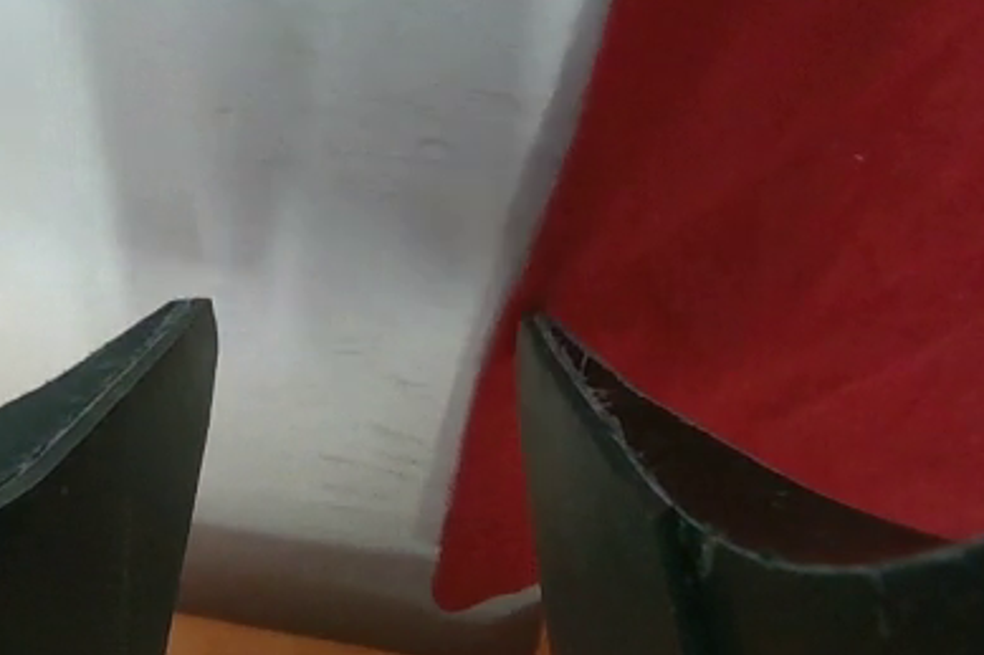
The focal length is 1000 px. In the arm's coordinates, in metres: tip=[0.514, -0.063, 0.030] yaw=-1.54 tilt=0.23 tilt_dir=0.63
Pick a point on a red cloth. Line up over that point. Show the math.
Red cloth: at (881, 208)
Going straight down, the gripper lands at: (377, 265)
Gap right in the image: about 0.074 m
Gap up in the image: about 0.020 m
Image right, in the arm's axes = (cos(yaw), sin(yaw)) = (cos(-1.54), sin(-1.54)) = (0.031, -1.000)
Image up, in the arm's axes = (-sin(yaw), cos(yaw)) = (1.000, 0.031)
Move = gap right * image right + gap up * image up = 0.074 * (0.031, -1.000) + 0.020 * (1.000, 0.031) = (0.022, -0.073) m
Target = tip + move = (0.514, -0.063) + (0.022, -0.073) = (0.536, -0.136) m
Length of the move = sqrt(0.022^2 + (-0.073)^2) = 0.076 m
Lined up before the move (within 0.02 m)? 0.076 >= 0.02, so no
